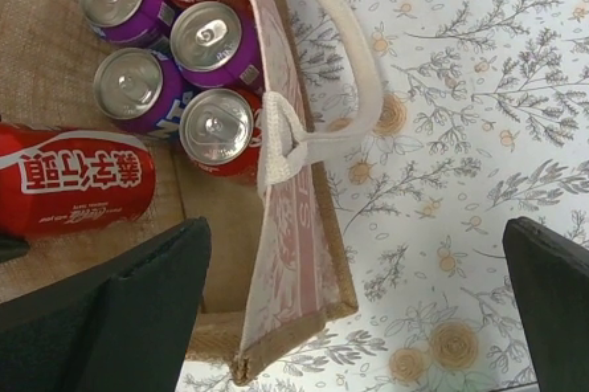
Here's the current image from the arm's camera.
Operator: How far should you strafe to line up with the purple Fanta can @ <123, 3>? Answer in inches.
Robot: left by 7.0 inches
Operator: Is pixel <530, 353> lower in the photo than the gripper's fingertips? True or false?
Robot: true
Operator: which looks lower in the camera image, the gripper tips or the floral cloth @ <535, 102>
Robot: the gripper tips
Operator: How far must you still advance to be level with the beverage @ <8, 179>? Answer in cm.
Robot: 6.8 centimeters
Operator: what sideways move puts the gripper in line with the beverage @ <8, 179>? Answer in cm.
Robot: left by 16.5 centimeters
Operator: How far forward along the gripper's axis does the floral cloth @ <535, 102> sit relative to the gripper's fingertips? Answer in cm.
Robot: 24.4 centimeters
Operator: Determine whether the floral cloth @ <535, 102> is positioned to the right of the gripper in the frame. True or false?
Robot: true
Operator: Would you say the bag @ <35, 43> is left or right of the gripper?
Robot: left
